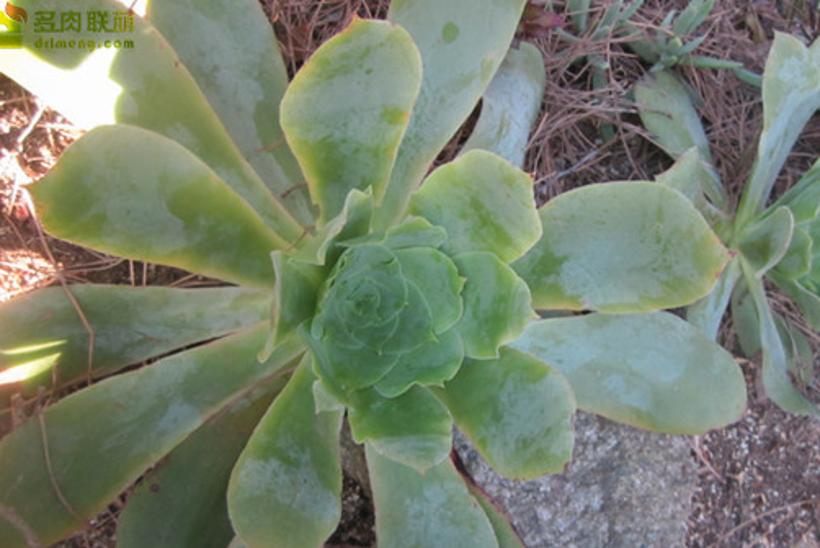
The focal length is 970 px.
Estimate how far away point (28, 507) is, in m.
0.452
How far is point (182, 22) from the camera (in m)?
0.497
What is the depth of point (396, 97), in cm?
44.6
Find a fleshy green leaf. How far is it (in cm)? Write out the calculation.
Location: (155, 208)
Endpoints: (54, 169), (283, 247)
Apparent size = √((283 − 54)² + (247 − 169)²) = 242 px
Real size ≈ 11.0 cm
Depth = focal length × real size ÷ apparent size = 970 × 11.0 ÷ 242 = 44.1 cm
